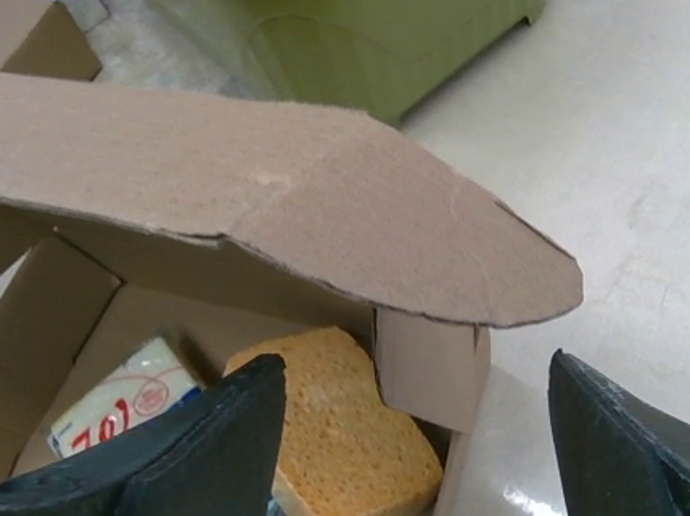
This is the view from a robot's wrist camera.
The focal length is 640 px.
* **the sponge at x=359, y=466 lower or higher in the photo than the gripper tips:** lower
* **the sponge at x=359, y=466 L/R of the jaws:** left
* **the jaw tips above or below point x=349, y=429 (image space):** above
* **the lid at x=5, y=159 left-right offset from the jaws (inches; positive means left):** 3.0
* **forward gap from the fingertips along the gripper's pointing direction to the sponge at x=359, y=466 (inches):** 1.7
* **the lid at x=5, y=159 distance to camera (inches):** 4.6
